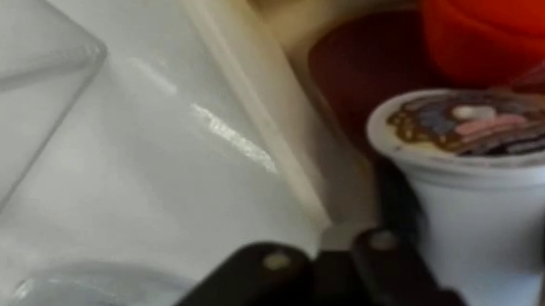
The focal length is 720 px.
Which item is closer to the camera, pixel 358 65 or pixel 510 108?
pixel 510 108

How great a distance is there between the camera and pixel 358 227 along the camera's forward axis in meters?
0.142

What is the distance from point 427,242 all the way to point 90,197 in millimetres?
123

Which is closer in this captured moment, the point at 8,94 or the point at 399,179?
the point at 399,179

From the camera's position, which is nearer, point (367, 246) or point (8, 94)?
point (367, 246)

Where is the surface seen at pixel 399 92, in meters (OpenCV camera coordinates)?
(0.032, -0.015, 0.180)

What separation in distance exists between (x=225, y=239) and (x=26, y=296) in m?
0.068

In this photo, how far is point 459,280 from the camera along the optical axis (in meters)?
0.147

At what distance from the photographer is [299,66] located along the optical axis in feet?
0.684

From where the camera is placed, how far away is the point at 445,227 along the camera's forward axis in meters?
0.144

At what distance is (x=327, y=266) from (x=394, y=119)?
0.043 m

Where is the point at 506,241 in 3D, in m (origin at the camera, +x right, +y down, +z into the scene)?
(0.048, 0.018, 0.144)

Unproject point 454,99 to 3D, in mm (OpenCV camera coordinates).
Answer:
(42, -12, 161)

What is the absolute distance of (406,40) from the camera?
0.185m

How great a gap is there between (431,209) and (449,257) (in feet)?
0.036

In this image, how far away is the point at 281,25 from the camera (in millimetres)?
207

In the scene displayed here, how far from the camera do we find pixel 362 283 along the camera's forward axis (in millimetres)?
115

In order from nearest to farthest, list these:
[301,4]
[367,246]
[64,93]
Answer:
[367,246], [301,4], [64,93]

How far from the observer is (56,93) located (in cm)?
22.5

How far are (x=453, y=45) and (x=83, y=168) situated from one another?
124 millimetres

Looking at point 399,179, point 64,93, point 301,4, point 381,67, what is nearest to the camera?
point 399,179

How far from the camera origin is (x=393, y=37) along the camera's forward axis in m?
0.187

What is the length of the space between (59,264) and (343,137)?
104 mm
